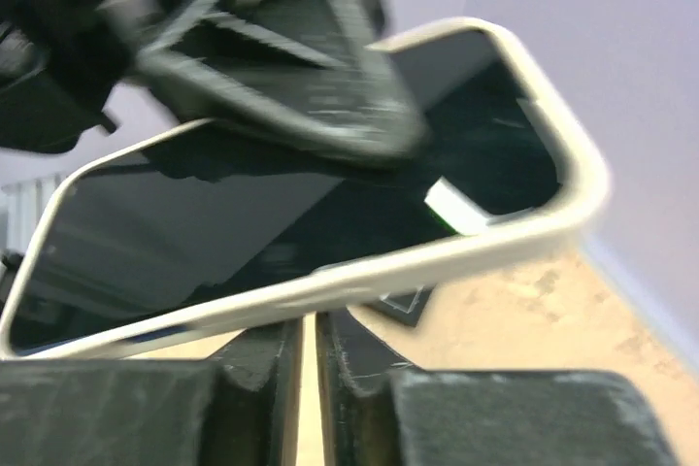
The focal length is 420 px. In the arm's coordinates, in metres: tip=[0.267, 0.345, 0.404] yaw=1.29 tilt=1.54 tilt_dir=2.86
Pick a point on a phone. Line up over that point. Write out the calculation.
Phone: pixel (213, 233)
Spot straight below the gripper: (305, 313)
Error right in the image: about -0.026 m
Error up in the image: about -0.005 m (as if seen from straight overhead; perspective puts the point's pixel above the landing spot)
Image right, in the arm's axes = (cos(yaw), sin(yaw)) = (cos(1.29), sin(1.29)) = (0.277, 0.961)
Image up, in the arm's axes = (-sin(yaw), cos(yaw)) = (-0.961, 0.277)
Move = error right * image right + error up * image up = -0.026 * (0.277, 0.961) + (-0.005) * (-0.961, 0.277) = (-0.002, -0.026) m
Target = tip + move = (0.267, 0.345) + (-0.002, -0.026) = (0.265, 0.319) m
Length of the move = sqrt((-0.002)^2 + (-0.026)^2) = 0.026 m
Lined up to begin with (within 0.02 m)? 0.026 >= 0.02, so no
